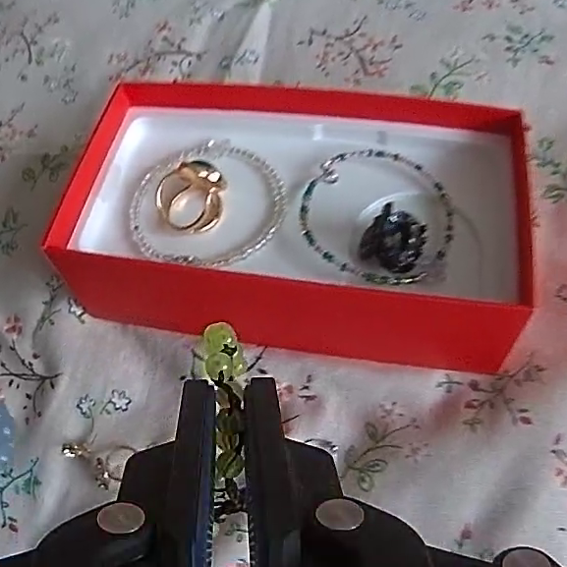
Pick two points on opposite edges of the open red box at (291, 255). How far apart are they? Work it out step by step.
True span ≈ 11.0 cm
Edges: (280, 348), (311, 89)
Span in the image = √((311 − 280)² + (348 − 89)²) = 261 px
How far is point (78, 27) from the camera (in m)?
0.38
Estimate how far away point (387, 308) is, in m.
0.20
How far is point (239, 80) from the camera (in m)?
0.33
